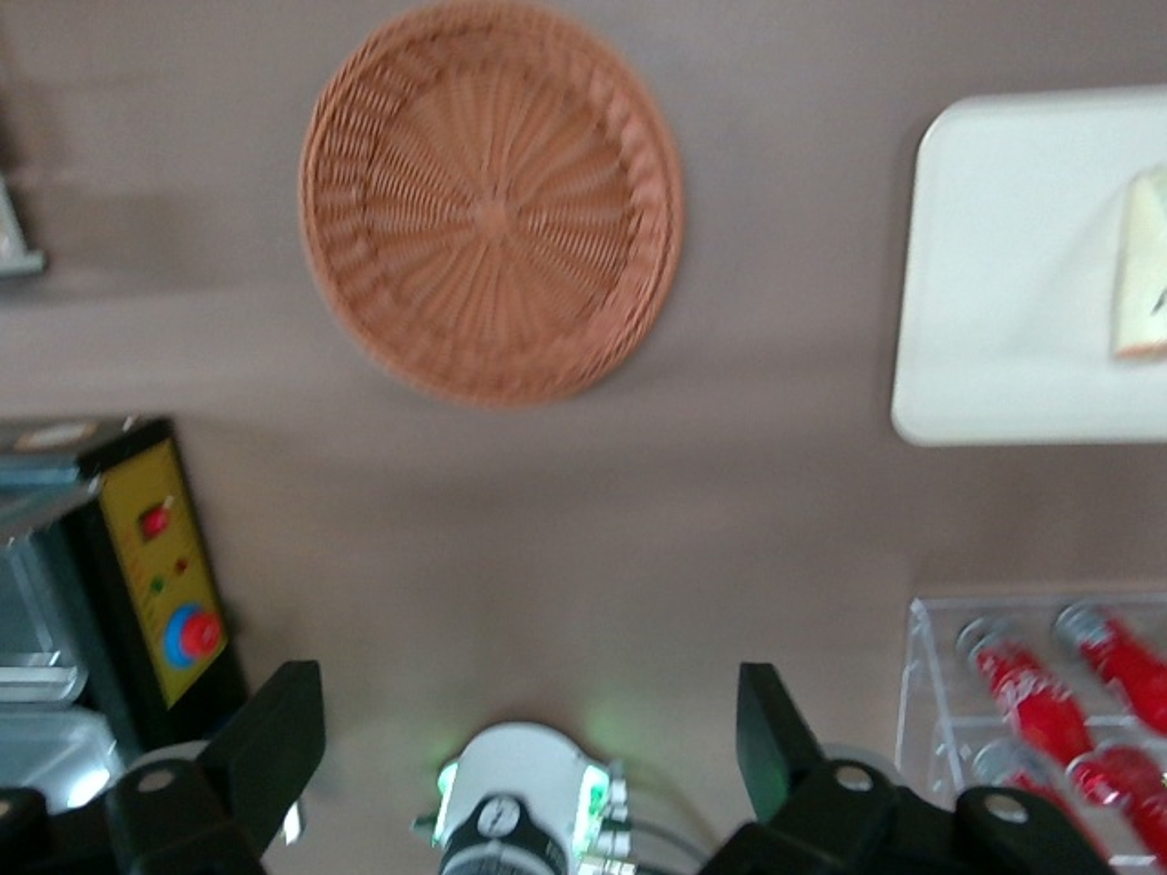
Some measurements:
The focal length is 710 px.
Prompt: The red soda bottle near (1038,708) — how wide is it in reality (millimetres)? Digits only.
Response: 53

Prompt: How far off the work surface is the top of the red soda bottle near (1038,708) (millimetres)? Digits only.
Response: 143

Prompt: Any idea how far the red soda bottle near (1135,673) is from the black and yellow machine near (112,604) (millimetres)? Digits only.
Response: 850

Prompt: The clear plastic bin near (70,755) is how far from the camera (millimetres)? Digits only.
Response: 682

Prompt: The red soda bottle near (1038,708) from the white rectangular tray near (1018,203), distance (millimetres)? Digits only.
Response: 397

